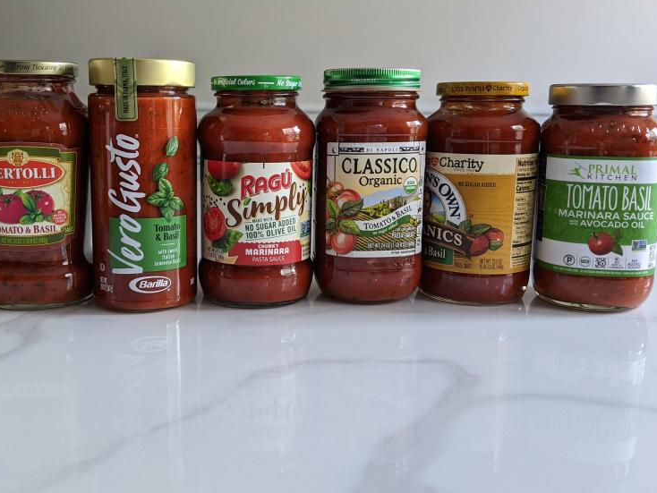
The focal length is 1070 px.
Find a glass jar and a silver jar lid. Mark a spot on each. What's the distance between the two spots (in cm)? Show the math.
Glass jar: at (142, 182), depth ≈ 76.3 cm
Silver jar lid: at (603, 95), depth ≈ 76.1 cm
Difference in the image plane ≈ 33.3 cm
Depth difference = 76.3 − 76.1 = 0.2 cm
Straight-line distance = √(difference in the image plane² + depth difference²) = √(33.3² + 0.2²) = 33.3 cm
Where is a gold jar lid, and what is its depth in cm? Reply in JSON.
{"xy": [144, 72], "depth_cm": 74.9}
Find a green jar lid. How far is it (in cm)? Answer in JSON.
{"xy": [372, 78], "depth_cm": 77.2}
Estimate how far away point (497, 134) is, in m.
0.779
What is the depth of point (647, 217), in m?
0.770
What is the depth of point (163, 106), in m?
0.760
